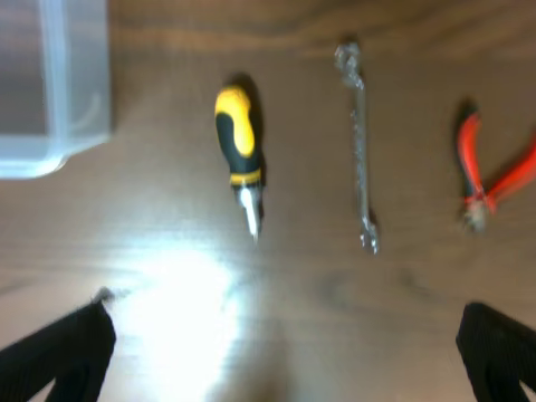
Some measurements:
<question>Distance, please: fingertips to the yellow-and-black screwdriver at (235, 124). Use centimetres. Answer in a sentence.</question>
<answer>Right now, the yellow-and-black screwdriver at (235, 124) is 18.9 cm from the gripper tips.</answer>
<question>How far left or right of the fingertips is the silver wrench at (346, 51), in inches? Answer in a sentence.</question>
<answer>The lateral move that lines the hand up with the silver wrench at (346, 51) is 1.9 in right.</answer>
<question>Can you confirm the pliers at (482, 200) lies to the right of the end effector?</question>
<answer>Yes</answer>
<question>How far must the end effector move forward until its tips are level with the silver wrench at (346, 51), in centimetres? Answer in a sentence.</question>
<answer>The silver wrench at (346, 51) lies ahead of the gripper tips, along the gripper axis, by 23.3 cm.</answer>
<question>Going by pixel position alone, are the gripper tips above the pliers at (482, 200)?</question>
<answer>No.</answer>
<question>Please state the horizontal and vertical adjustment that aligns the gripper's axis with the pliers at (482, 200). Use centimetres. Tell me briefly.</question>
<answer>Move 17.2 cm right and 5.9 cm down.</answer>
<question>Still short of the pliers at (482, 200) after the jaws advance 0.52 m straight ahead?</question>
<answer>No</answer>
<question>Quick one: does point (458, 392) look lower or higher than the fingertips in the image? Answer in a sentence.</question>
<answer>Point (458, 392) is lower in the image.</answer>
